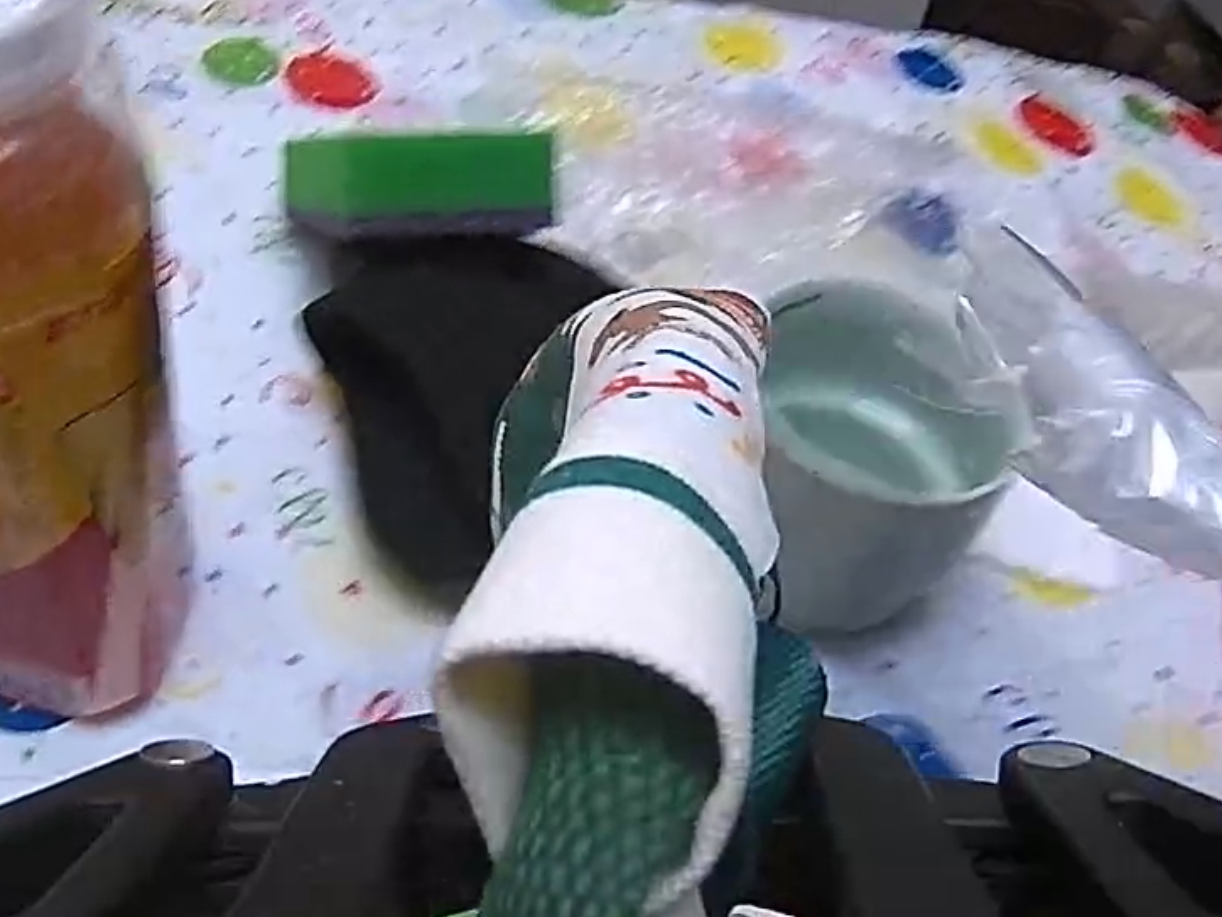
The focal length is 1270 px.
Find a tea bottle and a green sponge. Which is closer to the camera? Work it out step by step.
Tea bottle: pixel (17, 348), depth ≈ 21.0 cm
Green sponge: pixel (422, 188), depth ≈ 36.1 cm
Comparison: 21.0 < 36.1
Answer: tea bottle
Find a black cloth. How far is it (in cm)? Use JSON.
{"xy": [439, 382], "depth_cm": 33.5}
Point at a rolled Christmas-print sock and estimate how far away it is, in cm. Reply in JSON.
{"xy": [625, 517], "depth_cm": 8.8}
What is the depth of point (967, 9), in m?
2.561
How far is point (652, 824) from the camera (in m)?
0.076
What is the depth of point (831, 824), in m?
0.083
